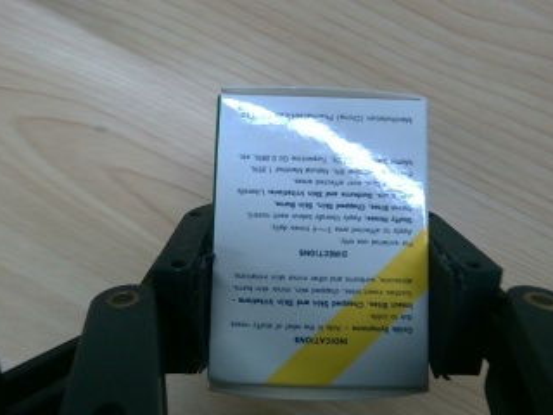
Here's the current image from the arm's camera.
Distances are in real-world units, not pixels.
| the spot at pixel [488, 51]–the spot at pixel [336, 83] distance | 6.1 centimetres |
| the small box located at [322, 241]/the spot at pixel [175, 89] closer to camera | the small box located at [322, 241] |
